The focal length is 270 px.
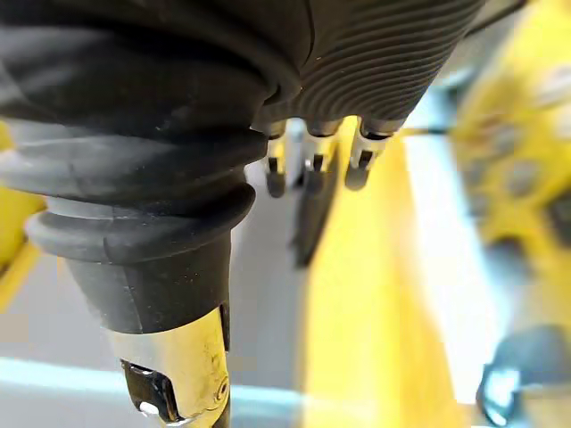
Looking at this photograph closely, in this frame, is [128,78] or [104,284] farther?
[104,284]

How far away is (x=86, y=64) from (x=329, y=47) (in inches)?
2.05

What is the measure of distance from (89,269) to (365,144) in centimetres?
12.4

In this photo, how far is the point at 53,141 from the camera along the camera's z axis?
52mm

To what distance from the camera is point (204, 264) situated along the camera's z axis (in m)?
0.079

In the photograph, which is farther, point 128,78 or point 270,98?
point 270,98

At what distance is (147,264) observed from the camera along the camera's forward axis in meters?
0.071

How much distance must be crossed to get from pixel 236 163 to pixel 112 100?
27 mm

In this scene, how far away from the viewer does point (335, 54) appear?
69mm

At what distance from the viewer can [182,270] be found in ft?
0.249

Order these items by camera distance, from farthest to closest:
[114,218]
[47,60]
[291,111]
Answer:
[291,111]
[114,218]
[47,60]

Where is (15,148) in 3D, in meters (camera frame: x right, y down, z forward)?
(-0.053, -0.015, 0.054)

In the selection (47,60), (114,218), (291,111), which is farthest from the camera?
(291,111)

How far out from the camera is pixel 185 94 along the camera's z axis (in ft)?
0.161

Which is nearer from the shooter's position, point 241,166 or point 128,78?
point 128,78

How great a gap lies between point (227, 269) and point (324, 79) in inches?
2.62

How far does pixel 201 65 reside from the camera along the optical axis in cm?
4.8

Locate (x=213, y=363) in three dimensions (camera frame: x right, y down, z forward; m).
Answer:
(-0.023, 0.049, 0.096)

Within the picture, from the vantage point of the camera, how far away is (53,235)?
59mm

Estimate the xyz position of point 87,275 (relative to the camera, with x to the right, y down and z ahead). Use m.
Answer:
(-0.048, 0.013, 0.068)

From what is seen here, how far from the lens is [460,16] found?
62mm

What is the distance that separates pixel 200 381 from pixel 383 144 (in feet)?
0.422

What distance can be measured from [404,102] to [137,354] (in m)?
0.117
